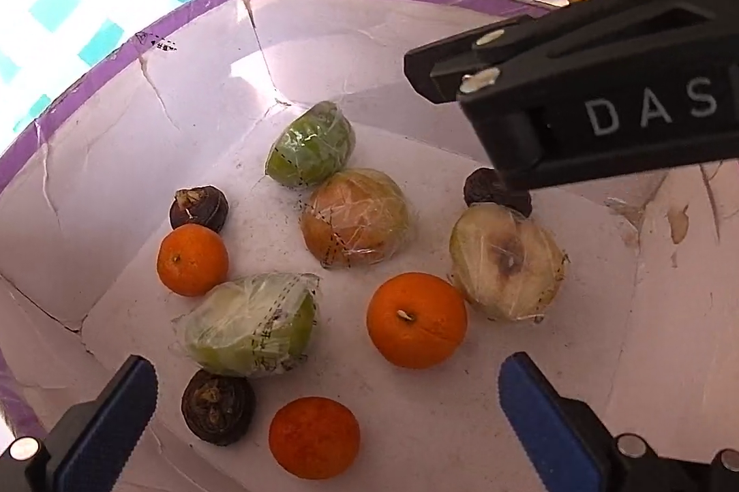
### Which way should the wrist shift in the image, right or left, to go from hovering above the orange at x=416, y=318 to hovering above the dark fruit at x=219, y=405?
left

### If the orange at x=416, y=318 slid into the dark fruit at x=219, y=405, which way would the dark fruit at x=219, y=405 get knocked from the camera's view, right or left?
left

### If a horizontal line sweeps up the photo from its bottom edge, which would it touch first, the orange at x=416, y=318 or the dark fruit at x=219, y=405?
the dark fruit

